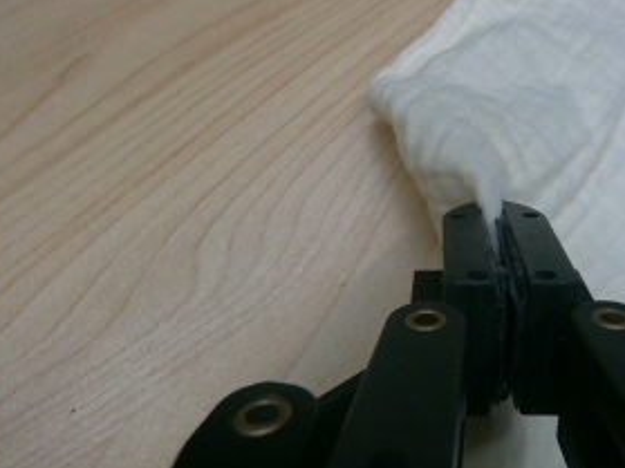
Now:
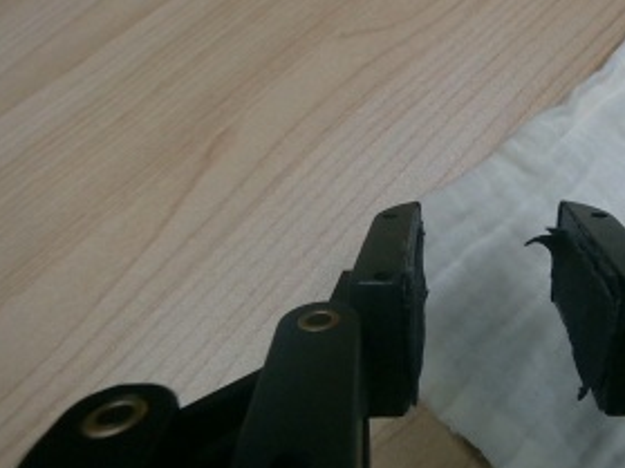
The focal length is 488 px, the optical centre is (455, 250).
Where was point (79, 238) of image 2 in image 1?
out of view
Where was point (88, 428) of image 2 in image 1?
on the gripper
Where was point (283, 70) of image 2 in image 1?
[152, 6]
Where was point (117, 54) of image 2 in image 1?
out of view
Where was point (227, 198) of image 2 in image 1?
[78, 116]
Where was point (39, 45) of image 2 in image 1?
out of view
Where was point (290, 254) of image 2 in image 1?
[138, 170]
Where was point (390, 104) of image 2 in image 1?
[256, 45]
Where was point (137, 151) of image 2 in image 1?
out of view
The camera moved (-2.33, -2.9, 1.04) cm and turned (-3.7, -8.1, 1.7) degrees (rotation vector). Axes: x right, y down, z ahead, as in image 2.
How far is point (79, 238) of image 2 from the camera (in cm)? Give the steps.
In image 1: out of view, so can't triangulate
Estimated depth ≈ 13.3 cm
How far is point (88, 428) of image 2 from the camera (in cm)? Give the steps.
In image 1: it moves with the camera, so can't triangulate
Estimated depth ≈ 5.6 cm
